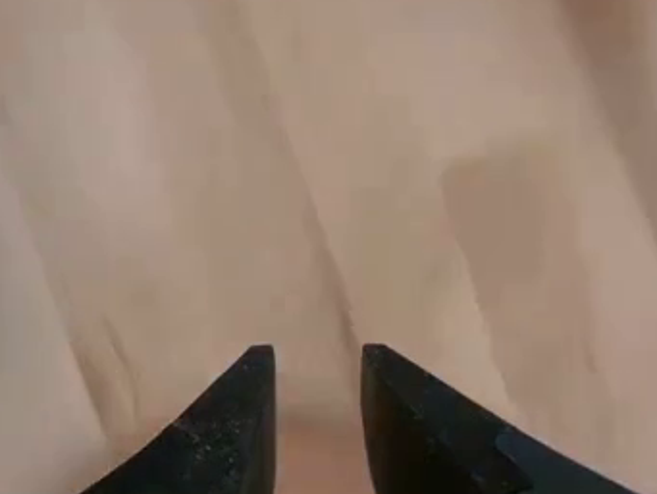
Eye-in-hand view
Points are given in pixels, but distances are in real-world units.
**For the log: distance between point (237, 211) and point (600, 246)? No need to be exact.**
about 14 centimetres

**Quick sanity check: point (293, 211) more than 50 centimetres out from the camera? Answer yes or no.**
no

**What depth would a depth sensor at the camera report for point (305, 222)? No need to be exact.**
about 22 centimetres

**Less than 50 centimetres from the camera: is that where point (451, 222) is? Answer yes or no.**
yes

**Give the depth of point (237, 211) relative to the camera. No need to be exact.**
about 22 centimetres

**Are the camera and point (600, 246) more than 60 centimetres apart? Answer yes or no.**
no

